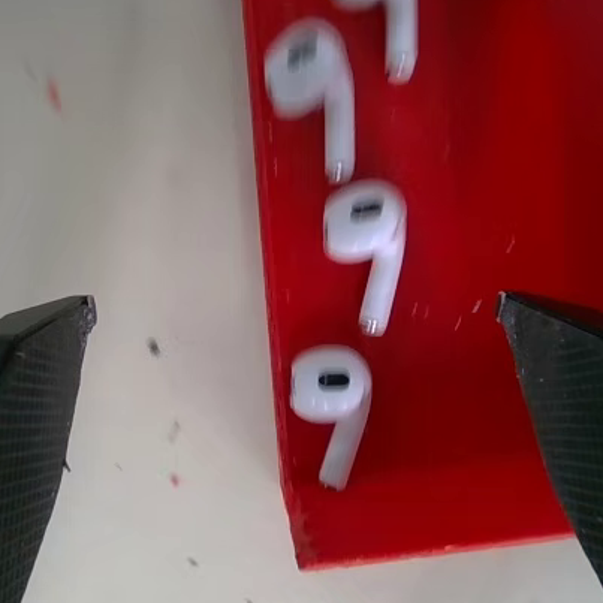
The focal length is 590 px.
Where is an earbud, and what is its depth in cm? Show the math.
Location: (331, 376)
Edges: (326, 484), (333, 347)
Size in pixels = sqrt((333 - 326)**2 + (484 - 347)**2) = 137 px
Actual size ~ 3.4 cm
Distance from the camera = focal length * actual size / size in pixels = 590 * 3.4 / 137 = 14.6 cm
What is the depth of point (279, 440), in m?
0.152
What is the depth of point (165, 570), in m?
0.153
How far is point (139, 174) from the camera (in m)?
0.157
